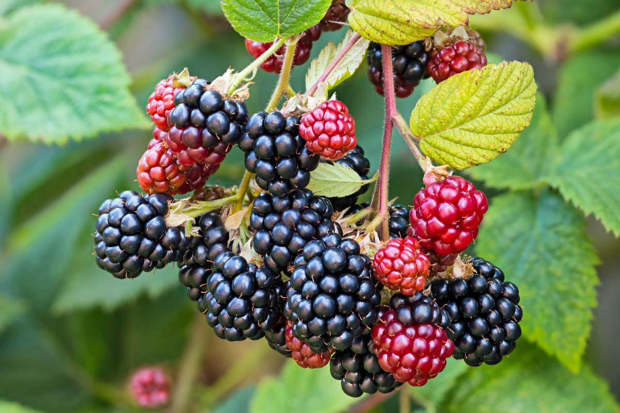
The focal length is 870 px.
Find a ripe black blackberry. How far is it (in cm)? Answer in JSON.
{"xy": [331, 294], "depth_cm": 17.5}
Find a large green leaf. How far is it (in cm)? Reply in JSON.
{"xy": [545, 267], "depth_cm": 24.8}
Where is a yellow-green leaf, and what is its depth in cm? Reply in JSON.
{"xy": [475, 114], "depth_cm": 18.4}
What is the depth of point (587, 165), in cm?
26.9
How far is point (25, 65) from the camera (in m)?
0.31
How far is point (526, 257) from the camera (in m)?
0.25
